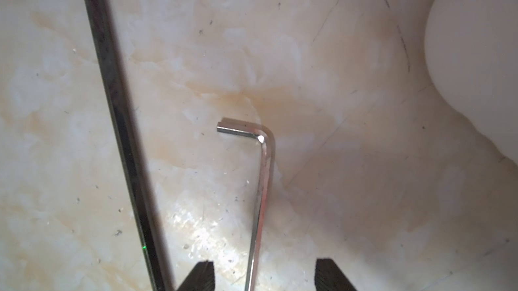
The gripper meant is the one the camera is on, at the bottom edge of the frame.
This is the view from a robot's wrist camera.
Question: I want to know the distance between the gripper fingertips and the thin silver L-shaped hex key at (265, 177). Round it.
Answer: Close to 2in.

